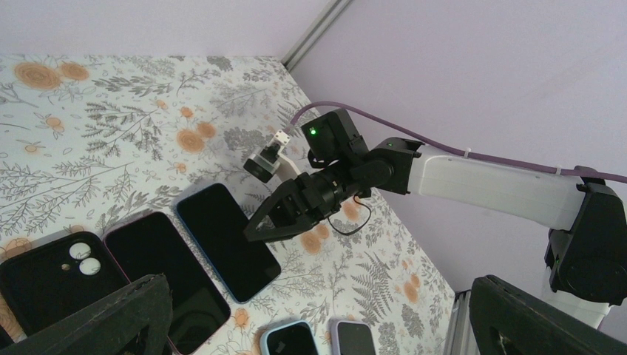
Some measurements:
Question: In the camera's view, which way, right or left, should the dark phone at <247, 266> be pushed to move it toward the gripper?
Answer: right

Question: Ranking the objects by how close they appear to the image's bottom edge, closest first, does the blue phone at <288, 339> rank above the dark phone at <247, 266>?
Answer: yes

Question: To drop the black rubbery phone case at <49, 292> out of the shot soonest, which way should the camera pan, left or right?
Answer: right

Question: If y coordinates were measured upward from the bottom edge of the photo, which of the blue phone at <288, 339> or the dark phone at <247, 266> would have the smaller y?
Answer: the blue phone

